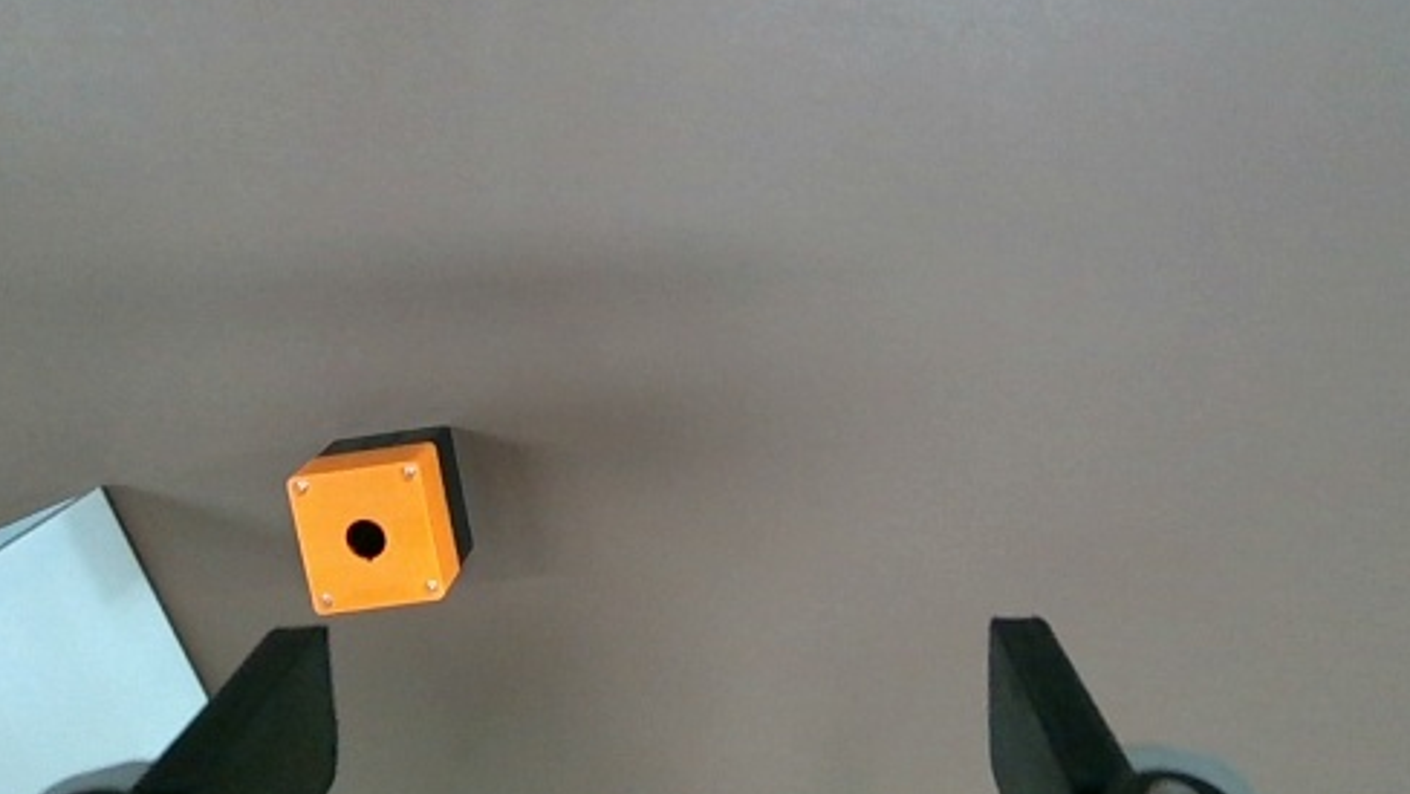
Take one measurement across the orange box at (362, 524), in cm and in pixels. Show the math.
Actual size: about 8.7 cm
Edges: (299, 537), (463, 505)
Size in the image = sqrt((463 - 299)^2 + (537 - 505)^2) = 167 px
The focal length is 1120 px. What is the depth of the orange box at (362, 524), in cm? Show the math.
Distance from the camera = focal length * actual size / size in the image = 1120 * 8.7 / 167 = 58.3 cm
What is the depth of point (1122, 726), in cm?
66.2
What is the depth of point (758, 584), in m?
0.66
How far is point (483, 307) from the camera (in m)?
0.64
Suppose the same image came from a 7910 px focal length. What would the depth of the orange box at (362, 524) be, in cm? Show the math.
Distance from the camera = focal length * actual size / size in the image = 7910 * 8.7 / 167 = 412.1 cm
